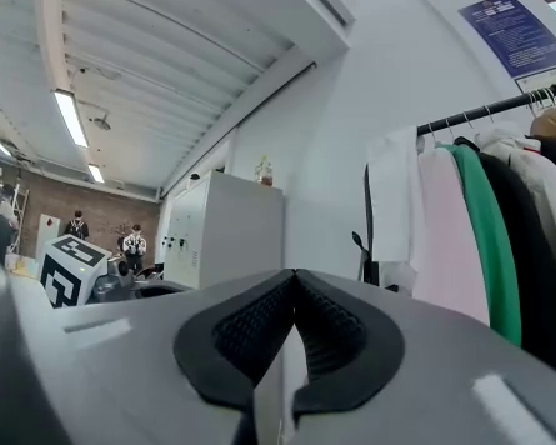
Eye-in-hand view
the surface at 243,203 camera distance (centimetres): 83.3
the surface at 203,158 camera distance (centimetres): 232.8
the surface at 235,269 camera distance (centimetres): 79.1
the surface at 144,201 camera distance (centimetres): 472.0
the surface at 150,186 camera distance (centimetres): 445.6
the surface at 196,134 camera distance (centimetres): 221.6
